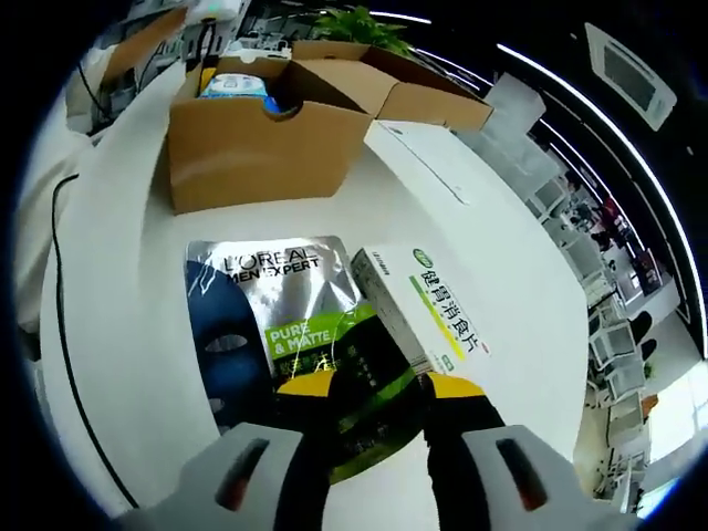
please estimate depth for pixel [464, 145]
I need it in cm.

84.6 centimetres.

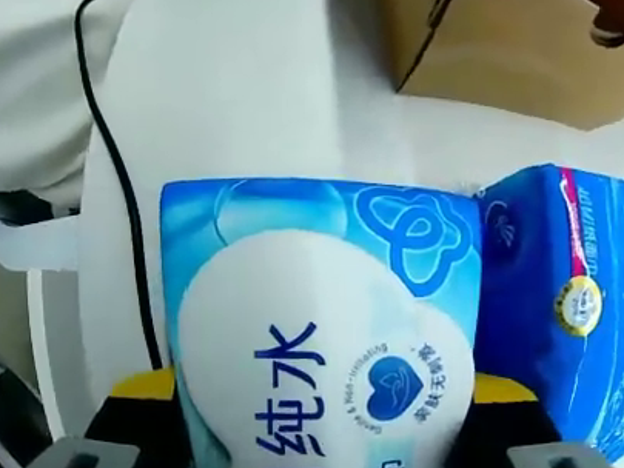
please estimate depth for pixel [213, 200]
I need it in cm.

7.9 centimetres.

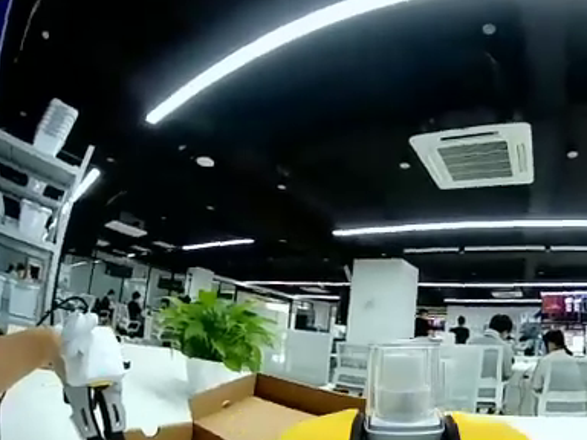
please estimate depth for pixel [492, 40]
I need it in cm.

149.6 centimetres.

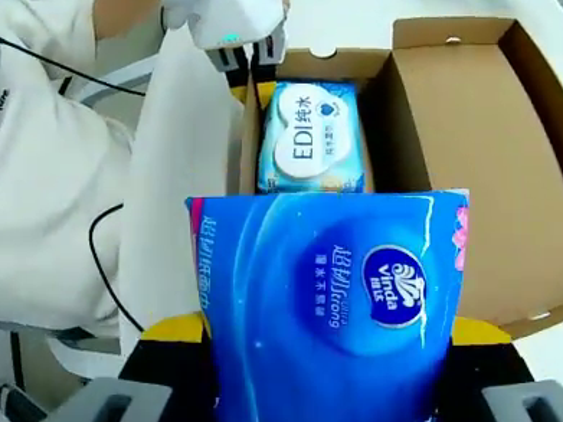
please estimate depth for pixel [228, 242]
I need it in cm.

8.7 centimetres.

